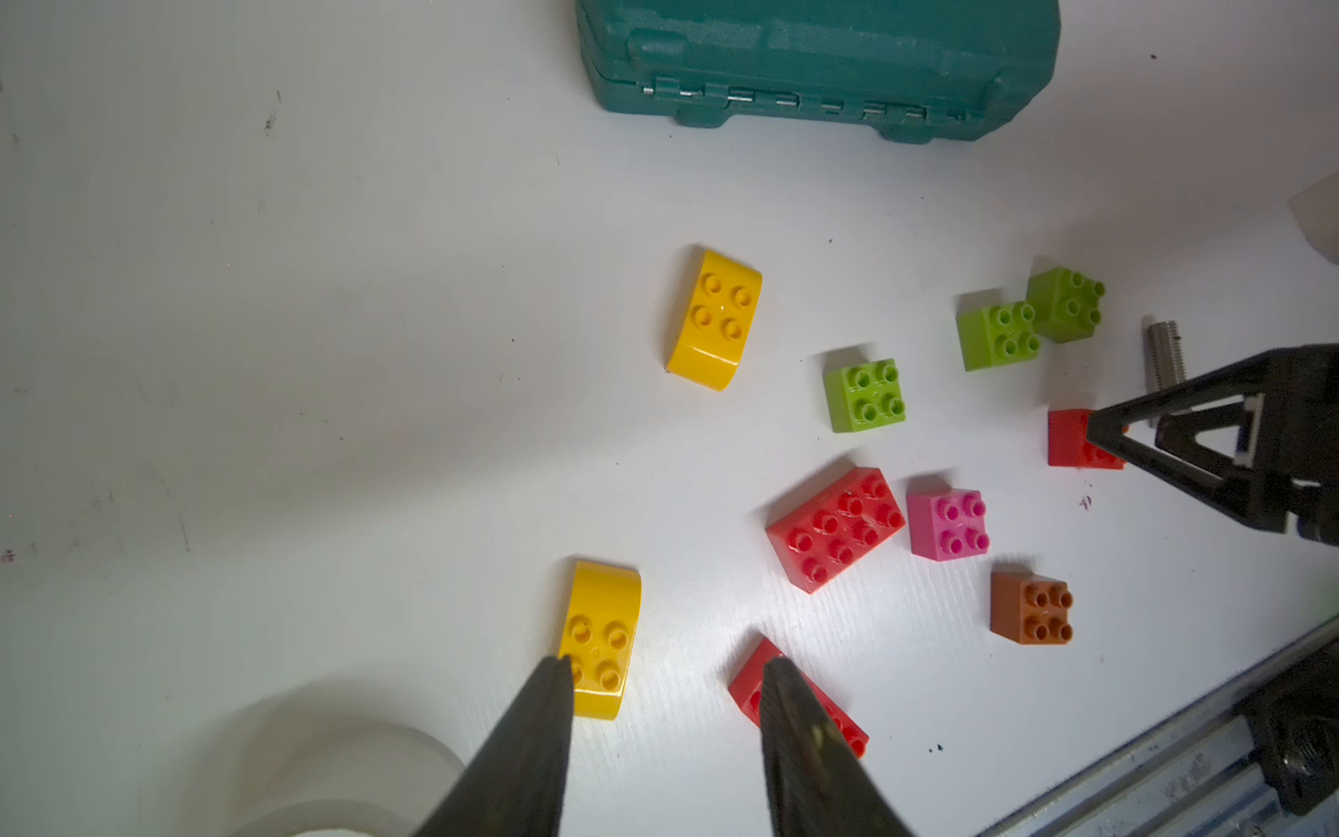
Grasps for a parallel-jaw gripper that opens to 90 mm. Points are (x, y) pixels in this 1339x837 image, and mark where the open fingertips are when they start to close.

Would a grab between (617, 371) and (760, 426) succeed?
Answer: No

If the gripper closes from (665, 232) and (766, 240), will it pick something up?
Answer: No

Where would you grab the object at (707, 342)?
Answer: [[662, 304], [759, 342]]

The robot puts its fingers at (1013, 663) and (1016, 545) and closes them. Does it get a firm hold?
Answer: Yes

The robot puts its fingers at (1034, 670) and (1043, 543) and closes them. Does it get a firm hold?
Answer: Yes

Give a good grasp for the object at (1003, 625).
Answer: [[1024, 656], [1028, 553]]

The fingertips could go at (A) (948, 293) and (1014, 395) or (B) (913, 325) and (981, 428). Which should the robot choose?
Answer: A

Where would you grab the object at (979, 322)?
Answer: [[983, 392], [985, 288]]

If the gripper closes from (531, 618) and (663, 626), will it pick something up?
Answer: Yes

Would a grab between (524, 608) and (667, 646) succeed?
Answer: Yes

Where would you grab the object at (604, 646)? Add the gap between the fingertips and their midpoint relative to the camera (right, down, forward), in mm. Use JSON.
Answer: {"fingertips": [[538, 630], [651, 644]], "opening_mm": 53, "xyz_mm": [-34, 95, 217]}

